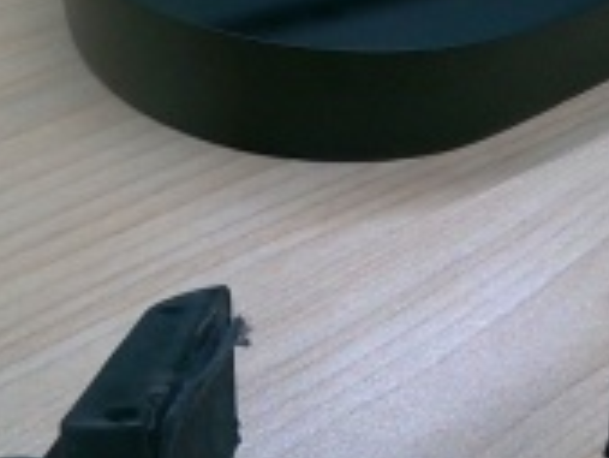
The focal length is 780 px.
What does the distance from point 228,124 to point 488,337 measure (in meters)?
0.079

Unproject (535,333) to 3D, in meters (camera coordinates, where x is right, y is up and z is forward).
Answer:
(0.047, -0.021, 0.156)

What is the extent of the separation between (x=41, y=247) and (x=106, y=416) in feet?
0.342

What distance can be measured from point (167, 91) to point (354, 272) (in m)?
0.064

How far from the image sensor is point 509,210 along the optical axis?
181mm

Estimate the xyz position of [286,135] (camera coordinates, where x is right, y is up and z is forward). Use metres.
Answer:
(-0.004, 0.022, 0.186)

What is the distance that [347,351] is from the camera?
0.497 feet

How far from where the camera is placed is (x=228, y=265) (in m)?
0.167

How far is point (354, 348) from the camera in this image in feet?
0.500

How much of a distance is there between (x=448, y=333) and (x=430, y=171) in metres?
0.050

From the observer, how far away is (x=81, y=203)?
0.584 feet

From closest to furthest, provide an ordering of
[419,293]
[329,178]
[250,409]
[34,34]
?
[250,409] < [419,293] < [329,178] < [34,34]

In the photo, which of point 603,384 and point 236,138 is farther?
point 236,138

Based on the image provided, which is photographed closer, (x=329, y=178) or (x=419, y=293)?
(x=419, y=293)

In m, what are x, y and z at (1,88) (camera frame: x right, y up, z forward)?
(-0.076, 0.035, 0.206)

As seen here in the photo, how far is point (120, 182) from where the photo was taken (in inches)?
7.23

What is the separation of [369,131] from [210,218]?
1.67 inches

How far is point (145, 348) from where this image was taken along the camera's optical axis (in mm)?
86

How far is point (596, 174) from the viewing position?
0.630ft

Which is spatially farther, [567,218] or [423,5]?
[423,5]

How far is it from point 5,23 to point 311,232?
0.115m

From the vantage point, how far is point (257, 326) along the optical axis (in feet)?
0.511

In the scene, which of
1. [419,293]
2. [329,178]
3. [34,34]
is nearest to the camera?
[419,293]
